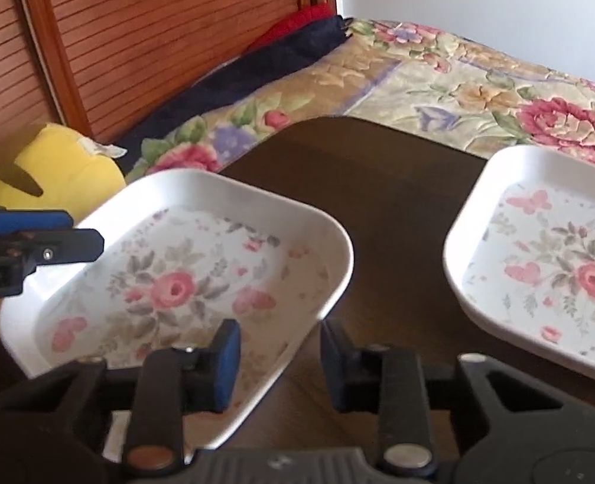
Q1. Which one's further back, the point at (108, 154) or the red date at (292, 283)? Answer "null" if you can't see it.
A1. null

